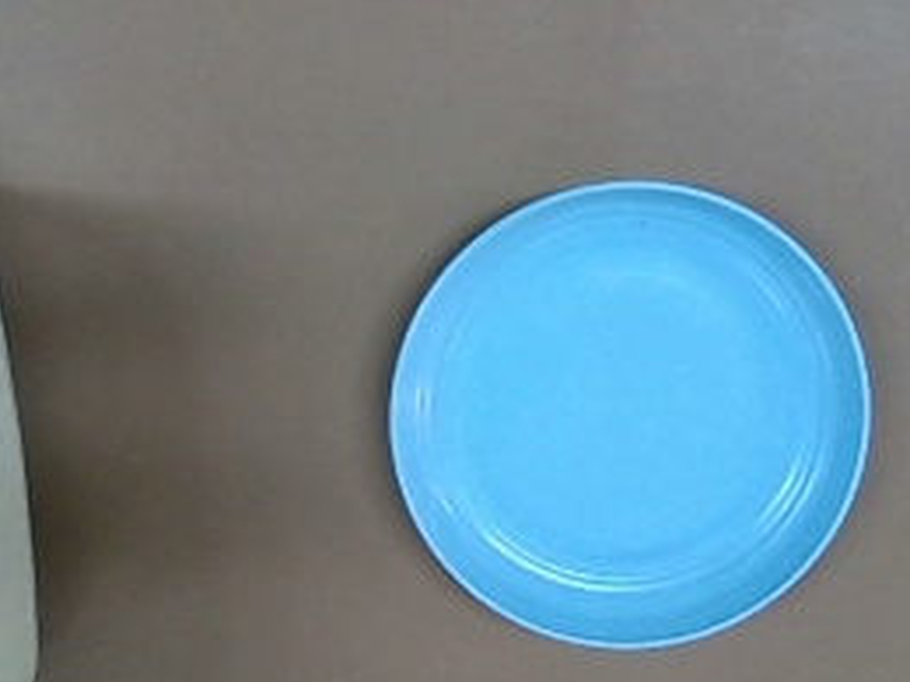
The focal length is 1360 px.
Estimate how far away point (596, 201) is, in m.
0.555
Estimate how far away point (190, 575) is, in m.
0.592
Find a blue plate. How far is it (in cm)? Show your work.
Position in the image: (635, 389)
Edges: (393, 414), (869, 414)
Apparent size = 869 - 393 = 476 px
Actual size: about 19.8 cm
Depth = focal length * actual size / apparent size = 1360 * 19.8 / 476 = 56.6 cm
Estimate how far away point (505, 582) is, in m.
0.578
